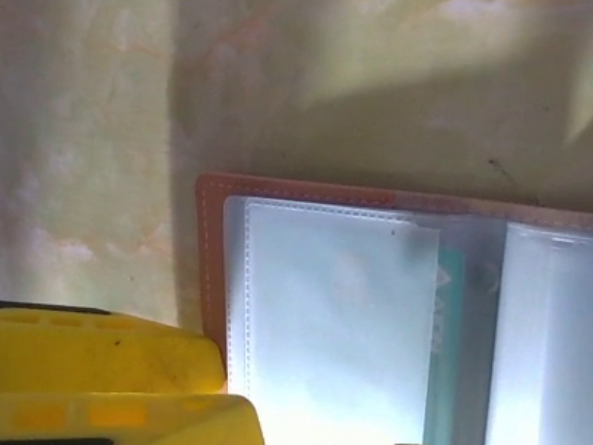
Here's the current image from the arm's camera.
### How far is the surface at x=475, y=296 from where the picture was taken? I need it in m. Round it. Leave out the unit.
0.11

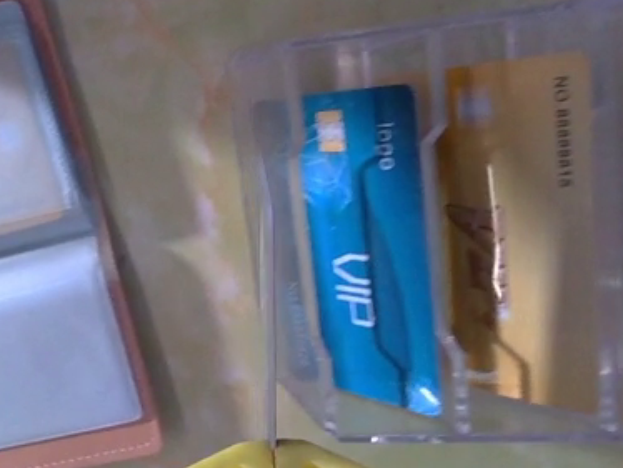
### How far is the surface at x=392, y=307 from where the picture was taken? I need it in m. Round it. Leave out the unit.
0.17

